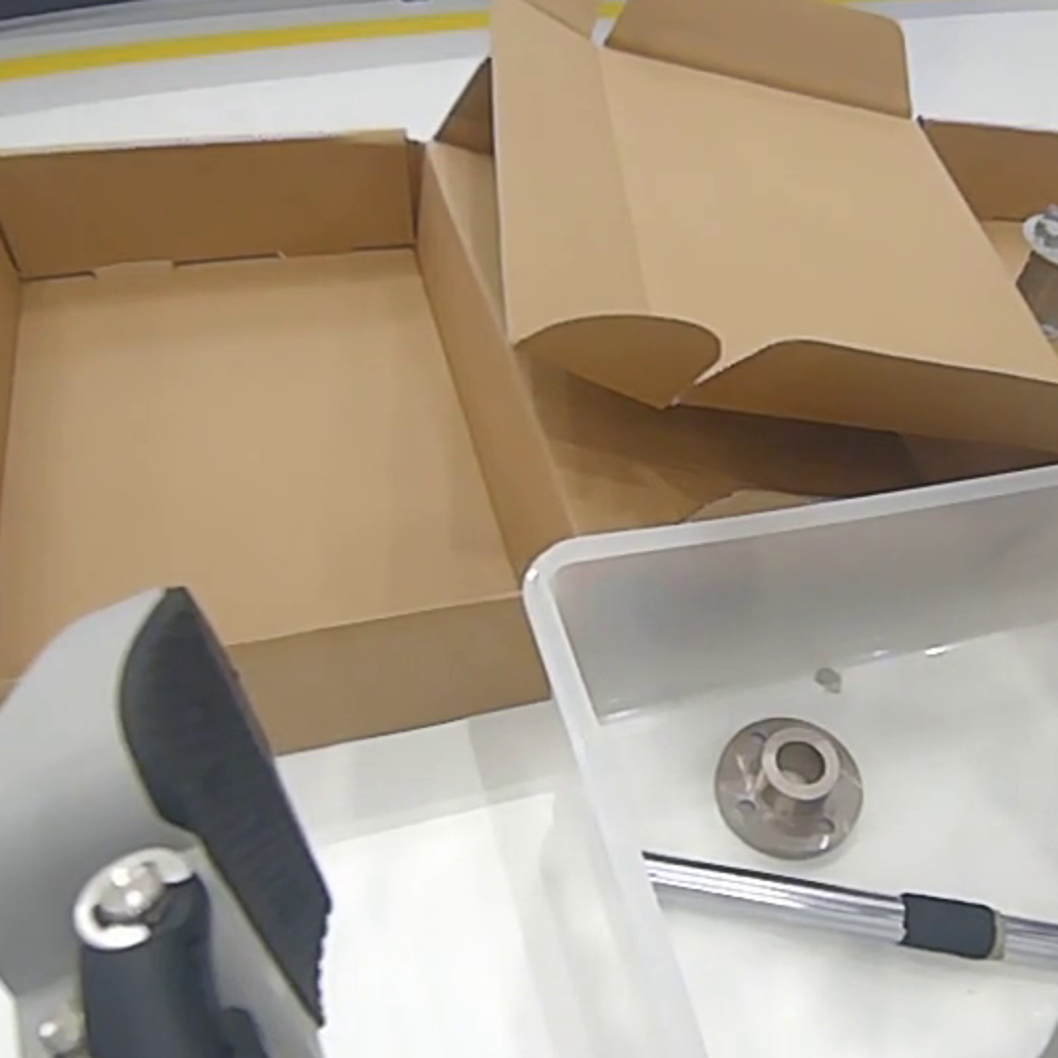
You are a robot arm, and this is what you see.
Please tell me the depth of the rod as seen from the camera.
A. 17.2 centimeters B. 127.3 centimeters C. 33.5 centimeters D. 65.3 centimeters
C
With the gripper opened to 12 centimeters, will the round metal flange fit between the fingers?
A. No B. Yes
B
